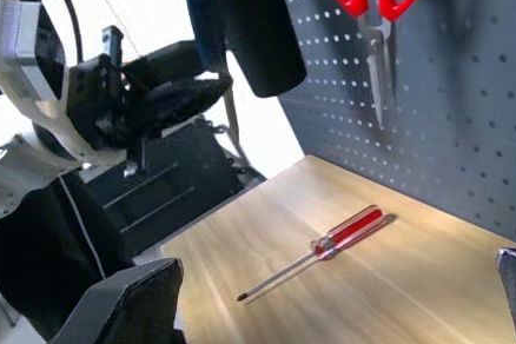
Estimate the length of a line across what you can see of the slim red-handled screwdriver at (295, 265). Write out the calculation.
Actual size ~ 18.1 cm
Edge pixels: (239, 301), (382, 212)
Size in the image = sqrt((382 - 239)**2 + (301 - 212)**2) = 168 px
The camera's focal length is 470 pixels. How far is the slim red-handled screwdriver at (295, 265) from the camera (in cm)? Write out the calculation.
Depth = focal length * actual size / size in the image = 470 * 18.1 / 168 = 50.6 cm
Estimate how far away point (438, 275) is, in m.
0.385
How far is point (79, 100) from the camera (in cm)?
28.8
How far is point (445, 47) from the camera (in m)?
0.331
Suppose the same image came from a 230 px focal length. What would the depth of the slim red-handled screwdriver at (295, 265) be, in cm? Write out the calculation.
Depth = focal length * actual size / size in the image = 230 * 18.1 / 168 = 24.8 cm
